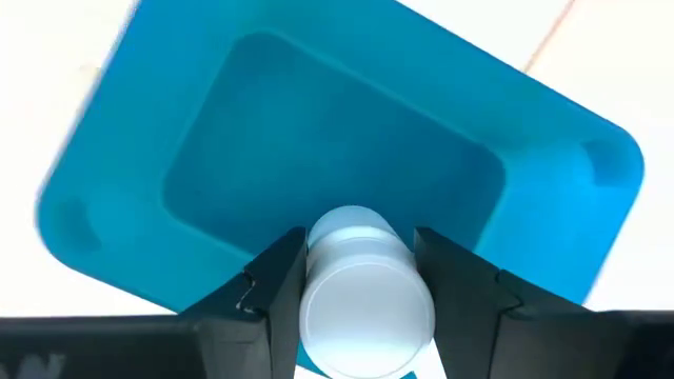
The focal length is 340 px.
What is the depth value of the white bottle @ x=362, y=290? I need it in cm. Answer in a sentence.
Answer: The white bottle @ x=362, y=290 sits 8.6 cm from the camera.
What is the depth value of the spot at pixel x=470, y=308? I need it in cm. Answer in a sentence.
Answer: The spot at pixel x=470, y=308 sits 7.1 cm from the camera.
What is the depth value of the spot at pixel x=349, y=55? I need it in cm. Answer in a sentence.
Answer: The spot at pixel x=349, y=55 sits 16.5 cm from the camera.
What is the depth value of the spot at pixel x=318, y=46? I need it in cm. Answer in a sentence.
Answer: The spot at pixel x=318, y=46 sits 17.0 cm from the camera.
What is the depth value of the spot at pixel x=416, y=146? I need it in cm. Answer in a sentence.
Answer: The spot at pixel x=416, y=146 sits 18.3 cm from the camera.
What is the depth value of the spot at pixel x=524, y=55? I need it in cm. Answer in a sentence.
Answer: The spot at pixel x=524, y=55 sits 18.9 cm from the camera.
